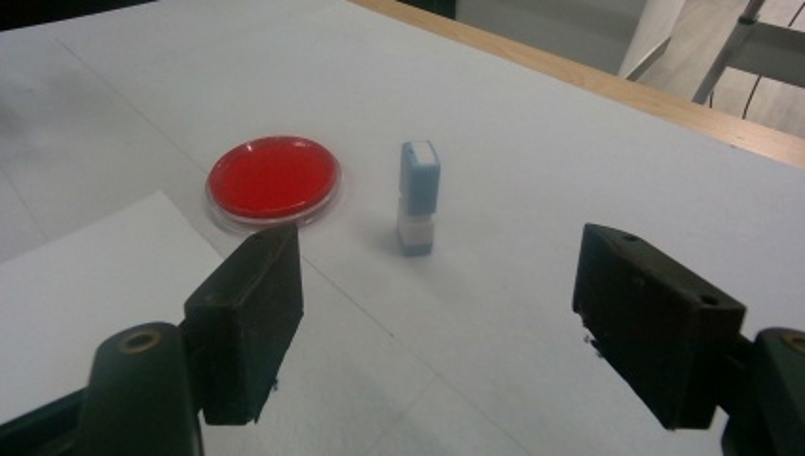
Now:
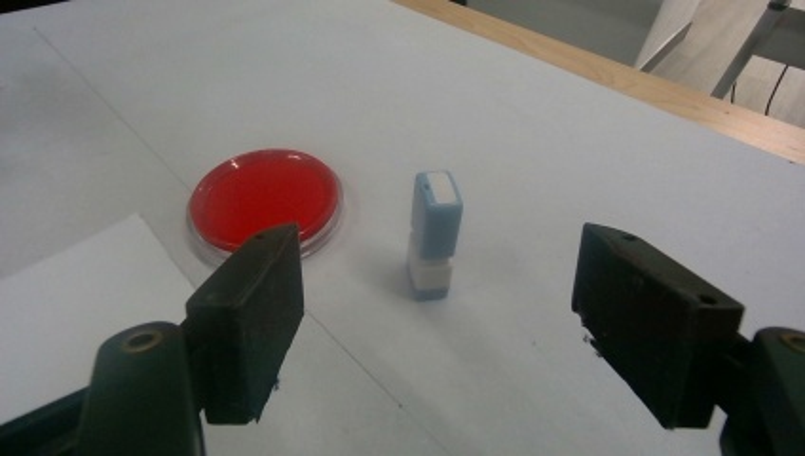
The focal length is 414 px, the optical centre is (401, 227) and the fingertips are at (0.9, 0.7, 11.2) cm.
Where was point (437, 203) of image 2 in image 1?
[419, 163]
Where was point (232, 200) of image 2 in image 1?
[245, 178]
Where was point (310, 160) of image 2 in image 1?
[313, 145]
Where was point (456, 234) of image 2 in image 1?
[436, 190]
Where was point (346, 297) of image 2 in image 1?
[345, 255]
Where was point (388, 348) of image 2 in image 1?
[381, 293]
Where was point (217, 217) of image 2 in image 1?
[232, 192]
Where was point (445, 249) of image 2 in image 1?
[427, 206]
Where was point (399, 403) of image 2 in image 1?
[390, 333]
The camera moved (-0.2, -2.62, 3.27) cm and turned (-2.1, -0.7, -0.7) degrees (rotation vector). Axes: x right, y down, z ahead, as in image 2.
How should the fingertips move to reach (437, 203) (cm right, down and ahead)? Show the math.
Same point in image 1: (419, 163)
Lens distortion: small
Corrected for the turn = (419, 163) rotated by (2.1, 0.7, 0.7) degrees = (425, 148)
Disparity in y = 148 − 203 = -55 px
Pixels from centre = 148 − 227 = -79 px
Depth = (focal length × move down − pixels from centre × move ahead) ÷ disparity = (414 × (-2.62) − (-79) × 3.27) ÷ (-55) = (-1084.68 − (-258.33)) ÷ (-55) = -826.35 ÷ (-55) = 15.0 cm
Right of the camera = (x − centre x) × depth ÷ focal length = (437 − 401) × 15.0 ÷ 414 = 1.3 cm
Down from the camera = (y − centre y) × depth ÷ focal length = (203 − 227) × 15.0 ÷ 414 = -0.9 cm
Offset = (right, down, depth) − fingertips = (1.3, -0.9, 15.0) − (0.9, 0.7, 11.2) = (0.4, -1.6, 3.8) cm
Would closing now pinch that exact spot? no
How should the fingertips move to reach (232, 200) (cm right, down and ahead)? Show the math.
Same point in image 1: (245, 178)
Lens distortion: small
Corrected for the turn = (245, 178) rotated by (2.1, 0.7, 0.7) degrees = (251, 161)
Disparity in y = 161 − 200 = -39 px
Pixels from centre = 161 − 227 = -66 px
Depth = (focal length × move down − pixels from centre × move ahead) ÷ disparity = (414 × (-2.62) − (-66) × 3.27) ÷ (-39) = (-1084.68 − (-215.82)) ÷ (-39) = -868.86 ÷ (-39) = 22.3 cm
Right of the camera = (x − centre x) × depth ÷ focal length = (232 − 401) × 22.3 ÷ 414 = -9.1 cm
Down from the camera = (y − centre y) × depth ÷ focal length = (200 − 227) × 22.3 ÷ 414 = -1.5 cm
Offset = (right, down, depth) − fingertips = (-9.1, -1.5, 22.3) − (0.9, 0.7, 11.2) = (-10.0, -2.2, 11.1) cm
Would closing now pinch that exact spot? no
